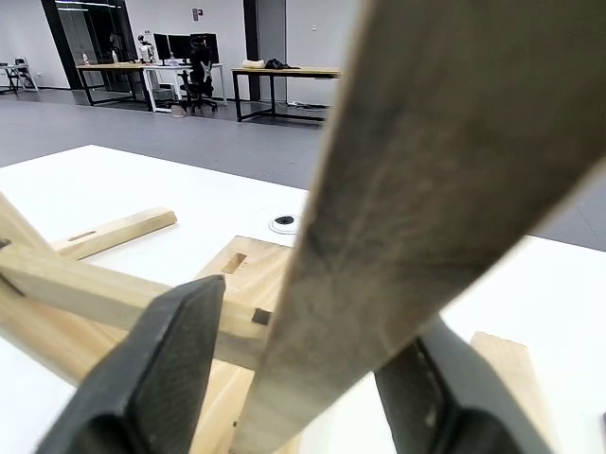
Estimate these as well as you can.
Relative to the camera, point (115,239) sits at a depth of 348 millimeters.
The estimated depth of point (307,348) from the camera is 67 millimeters.
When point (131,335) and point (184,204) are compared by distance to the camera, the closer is point (131,335).
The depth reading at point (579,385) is 202 millimeters.
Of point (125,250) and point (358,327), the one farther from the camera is point (125,250).
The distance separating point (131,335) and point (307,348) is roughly 39 millimeters.
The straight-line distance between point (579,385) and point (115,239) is 461 millimeters.
